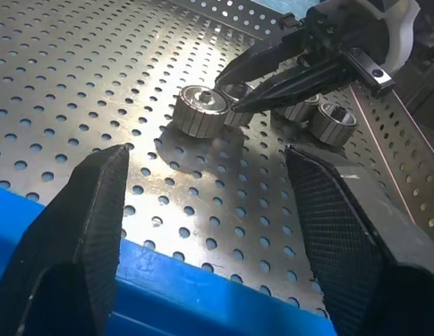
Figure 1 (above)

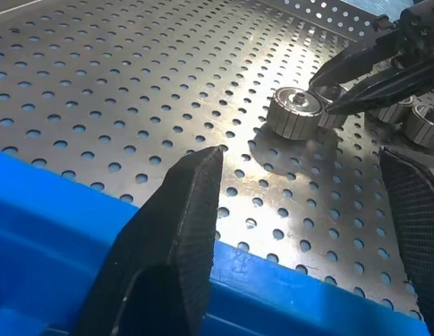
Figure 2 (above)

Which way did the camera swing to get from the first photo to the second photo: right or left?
Left.
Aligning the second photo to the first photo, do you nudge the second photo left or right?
Left.
